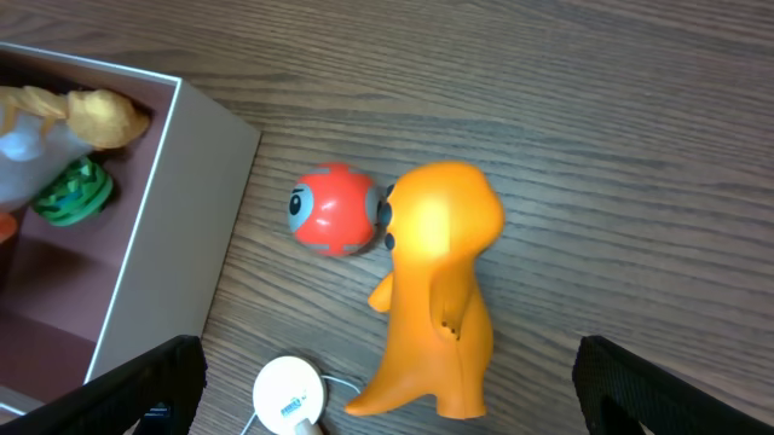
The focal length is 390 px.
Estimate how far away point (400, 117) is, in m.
0.28
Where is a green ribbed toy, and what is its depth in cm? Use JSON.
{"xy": [74, 198], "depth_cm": 27.6}
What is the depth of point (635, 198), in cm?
24.9
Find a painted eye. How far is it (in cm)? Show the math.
Pixel: (302, 198)
Edge pixels: (294, 230), (306, 185)
Apparent size = sqrt((306 - 294)^2 + (230 - 185)^2) = 47 px
Actual size ≈ 2.8 cm
Distance = focal length * actual size / apparent size = 390 * 2.8 / 47 = 23.2 cm
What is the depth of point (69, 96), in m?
0.27
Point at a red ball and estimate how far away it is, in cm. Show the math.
Pixel: (334, 198)
Edge pixels: (328, 254), (338, 164)
Apparent size = sqrt((338 - 328)^2 + (254 - 164)^2) = 91 px
Actual size ≈ 5.4 cm
Distance = focal length * actual size / apparent size = 390 * 5.4 / 91 = 23.1 cm
